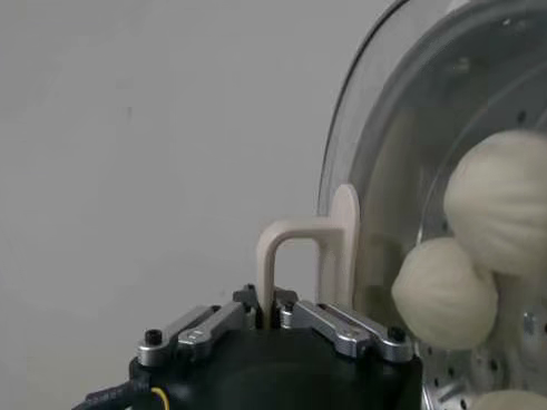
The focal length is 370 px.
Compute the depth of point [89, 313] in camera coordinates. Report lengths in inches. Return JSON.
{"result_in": 18.5}
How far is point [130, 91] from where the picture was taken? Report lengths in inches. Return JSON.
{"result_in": 18.2}
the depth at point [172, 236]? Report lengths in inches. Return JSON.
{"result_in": 18.7}
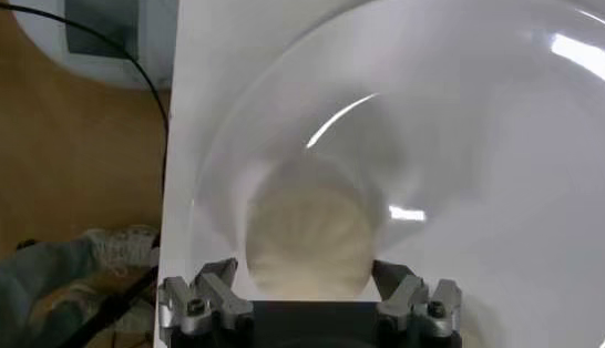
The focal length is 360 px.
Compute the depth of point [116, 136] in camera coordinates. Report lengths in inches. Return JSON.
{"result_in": 39.9}
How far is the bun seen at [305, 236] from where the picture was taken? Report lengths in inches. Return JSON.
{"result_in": 8.8}
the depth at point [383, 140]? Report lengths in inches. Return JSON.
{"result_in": 9.3}
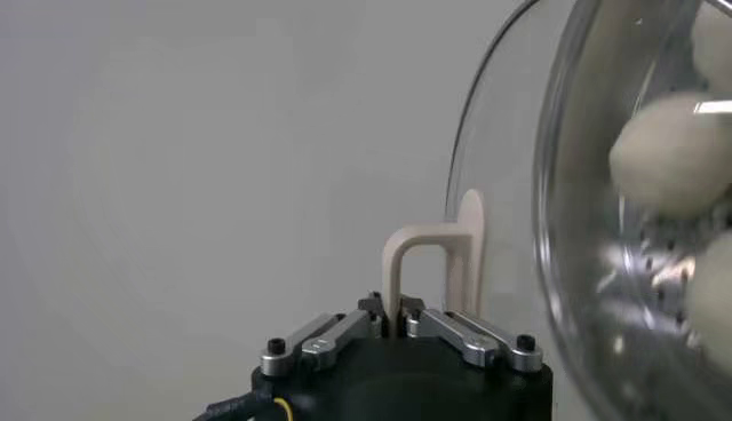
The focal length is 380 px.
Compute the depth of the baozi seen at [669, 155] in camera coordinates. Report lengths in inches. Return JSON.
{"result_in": 8.7}
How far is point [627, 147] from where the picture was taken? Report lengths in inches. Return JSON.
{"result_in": 9.4}
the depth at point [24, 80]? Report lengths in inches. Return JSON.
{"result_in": 19.9}
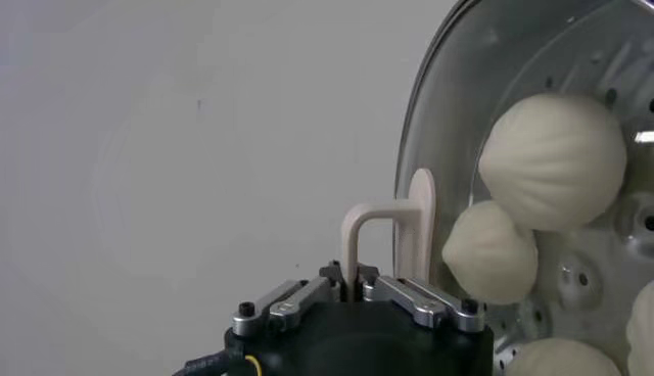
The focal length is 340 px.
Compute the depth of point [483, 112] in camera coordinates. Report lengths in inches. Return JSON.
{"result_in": 9.8}
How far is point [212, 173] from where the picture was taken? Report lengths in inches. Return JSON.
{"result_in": 18.6}
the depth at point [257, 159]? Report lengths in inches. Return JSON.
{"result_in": 18.7}
